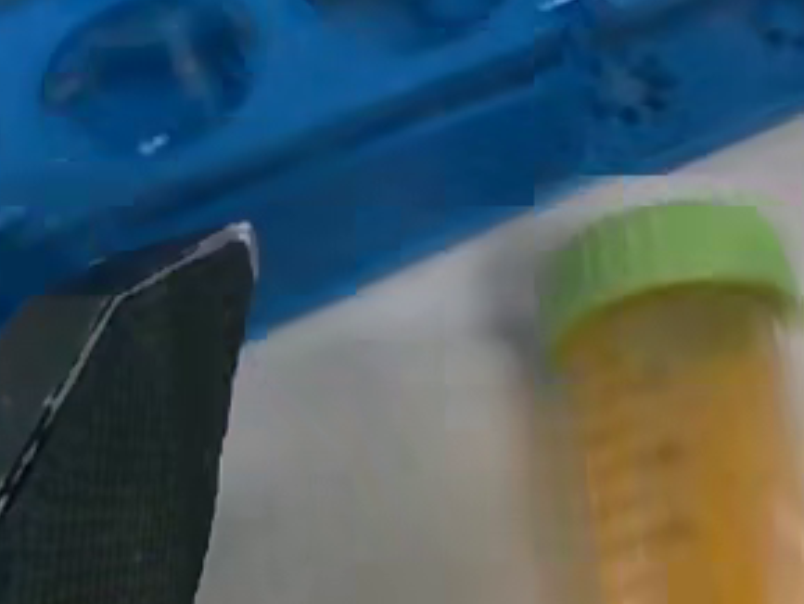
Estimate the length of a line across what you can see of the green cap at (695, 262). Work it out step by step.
Actual size ~ 3.3 cm
Edge pixels: (549, 281), (784, 251)
Size in pixels = sqrt((784 - 549)**2 + (281 - 251)**2) = 237 px
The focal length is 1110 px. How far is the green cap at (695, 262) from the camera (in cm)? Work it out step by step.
Distance = focal length * actual size / size in pixels = 1110 * 3.3 / 237 = 15.5 cm
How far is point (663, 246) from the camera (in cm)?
15.0
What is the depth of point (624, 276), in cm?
15.1
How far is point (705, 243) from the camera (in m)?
0.150
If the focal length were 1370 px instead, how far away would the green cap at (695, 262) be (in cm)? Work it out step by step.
Distance = focal length * actual size / size in pixels = 1370 * 3.3 / 237 = 19.1 cm
